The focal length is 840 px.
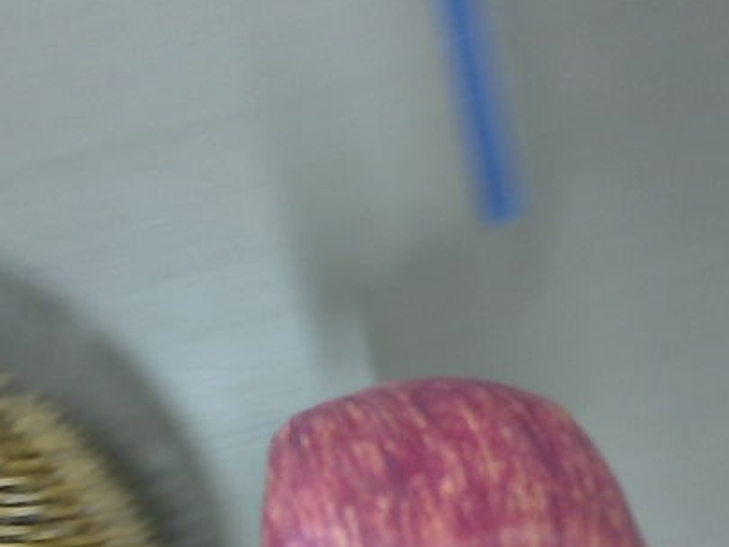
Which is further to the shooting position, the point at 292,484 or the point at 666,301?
the point at 666,301

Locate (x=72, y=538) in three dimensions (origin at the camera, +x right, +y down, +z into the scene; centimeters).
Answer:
(-8.8, 8.0, 25.1)

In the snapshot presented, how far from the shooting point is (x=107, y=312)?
0.254 metres

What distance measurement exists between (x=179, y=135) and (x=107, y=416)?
3.46 inches

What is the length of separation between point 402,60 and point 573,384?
0.110 metres

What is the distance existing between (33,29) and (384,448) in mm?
191

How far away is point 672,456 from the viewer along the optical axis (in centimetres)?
25.8

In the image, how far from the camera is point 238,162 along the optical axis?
251 millimetres

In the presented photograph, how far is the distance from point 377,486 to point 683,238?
174 mm

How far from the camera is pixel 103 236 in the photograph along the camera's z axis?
0.252 m

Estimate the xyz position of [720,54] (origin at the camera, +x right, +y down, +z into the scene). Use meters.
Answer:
(0.104, -0.064, 0.246)

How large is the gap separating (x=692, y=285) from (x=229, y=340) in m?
0.141

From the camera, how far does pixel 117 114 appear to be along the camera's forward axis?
25.0cm

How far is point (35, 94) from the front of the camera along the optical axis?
0.249 m

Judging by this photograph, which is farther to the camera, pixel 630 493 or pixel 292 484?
pixel 630 493

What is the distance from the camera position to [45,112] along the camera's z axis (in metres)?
0.250

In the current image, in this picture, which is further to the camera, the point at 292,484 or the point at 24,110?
the point at 24,110

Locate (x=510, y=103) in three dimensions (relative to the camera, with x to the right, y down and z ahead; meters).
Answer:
(0.043, -0.050, 0.248)

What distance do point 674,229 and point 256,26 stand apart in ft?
0.450

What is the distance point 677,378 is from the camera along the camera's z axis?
25.5 centimetres

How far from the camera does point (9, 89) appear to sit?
0.249 m
